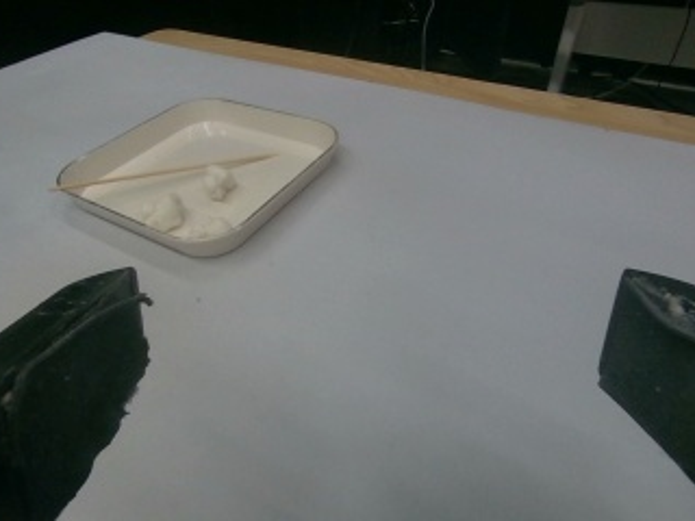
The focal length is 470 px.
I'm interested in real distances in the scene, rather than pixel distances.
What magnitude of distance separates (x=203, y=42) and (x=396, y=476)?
61.4 centimetres

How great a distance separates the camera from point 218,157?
34.4cm

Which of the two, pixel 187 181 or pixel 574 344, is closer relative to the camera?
pixel 574 344

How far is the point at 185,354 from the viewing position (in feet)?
0.701

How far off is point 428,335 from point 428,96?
26.6 cm

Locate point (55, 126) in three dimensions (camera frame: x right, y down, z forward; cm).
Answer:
(-25.5, -11.7, 39.7)

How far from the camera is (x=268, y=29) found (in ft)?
4.969

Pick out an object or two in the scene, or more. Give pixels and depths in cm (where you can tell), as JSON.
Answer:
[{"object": "thin wooden stick", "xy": [161, 172], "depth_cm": 32.4}, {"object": "shallow white square tray", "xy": [298, 163]}]

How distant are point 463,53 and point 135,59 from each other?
1538 millimetres

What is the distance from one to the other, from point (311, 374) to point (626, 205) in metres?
0.217

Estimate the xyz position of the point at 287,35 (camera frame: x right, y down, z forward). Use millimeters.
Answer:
(-200, -749, 1558)

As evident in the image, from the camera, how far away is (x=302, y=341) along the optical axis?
218mm

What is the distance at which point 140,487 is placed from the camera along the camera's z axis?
16.9 cm

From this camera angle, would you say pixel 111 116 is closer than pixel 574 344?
No

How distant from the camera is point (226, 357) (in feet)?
0.698

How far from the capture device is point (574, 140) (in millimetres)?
350

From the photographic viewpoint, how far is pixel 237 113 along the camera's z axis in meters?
0.373

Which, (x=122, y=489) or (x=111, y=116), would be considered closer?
(x=122, y=489)
